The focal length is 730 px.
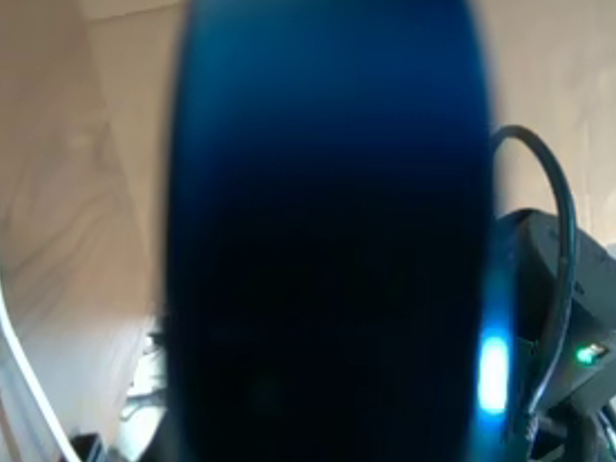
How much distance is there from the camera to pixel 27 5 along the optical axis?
0.70 metres

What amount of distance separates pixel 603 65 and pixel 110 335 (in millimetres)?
650

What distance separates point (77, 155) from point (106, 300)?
0.16m

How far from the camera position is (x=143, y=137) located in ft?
3.08

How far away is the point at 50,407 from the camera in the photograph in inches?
23.53

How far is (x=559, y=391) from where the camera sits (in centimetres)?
27.0

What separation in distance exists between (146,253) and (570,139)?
575 mm

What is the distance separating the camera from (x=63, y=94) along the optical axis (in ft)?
2.51

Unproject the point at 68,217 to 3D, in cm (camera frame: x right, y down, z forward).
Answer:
(-24.2, -1.4, 72.5)

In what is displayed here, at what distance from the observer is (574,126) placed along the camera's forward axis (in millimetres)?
892

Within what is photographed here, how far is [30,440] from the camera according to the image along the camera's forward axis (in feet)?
1.89

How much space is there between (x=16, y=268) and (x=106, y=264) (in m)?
0.22

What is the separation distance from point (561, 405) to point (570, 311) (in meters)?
0.05

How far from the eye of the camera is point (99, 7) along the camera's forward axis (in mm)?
858

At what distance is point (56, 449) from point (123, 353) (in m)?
0.21

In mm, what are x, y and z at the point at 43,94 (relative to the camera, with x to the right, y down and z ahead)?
(-264, -136, 706)

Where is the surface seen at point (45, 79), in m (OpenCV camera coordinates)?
(-0.267, -0.154, 0.719)

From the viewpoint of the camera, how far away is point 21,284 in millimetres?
597
